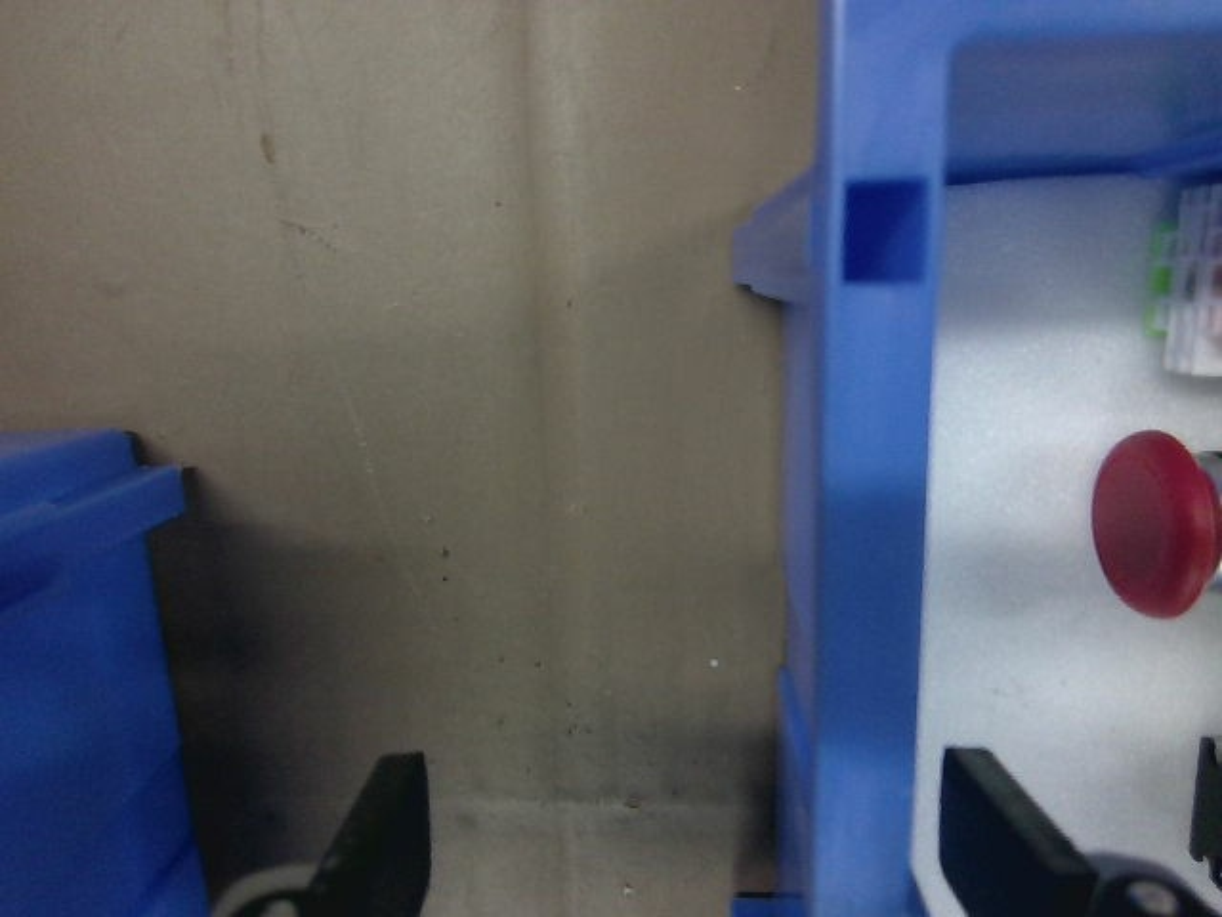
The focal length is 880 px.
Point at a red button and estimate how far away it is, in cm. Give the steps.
Location: (1154, 518)
Opposite edges: (1156, 430), (1156, 618)
Size in pixels = 618 - 430 = 188 px
Physical size ≈ 4.4 cm
Depth = focal length * physical size / size in pixels = 880 * 4.4 / 188 = 20.6 cm
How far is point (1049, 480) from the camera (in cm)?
22.3
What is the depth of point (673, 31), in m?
0.21
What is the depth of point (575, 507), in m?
0.23
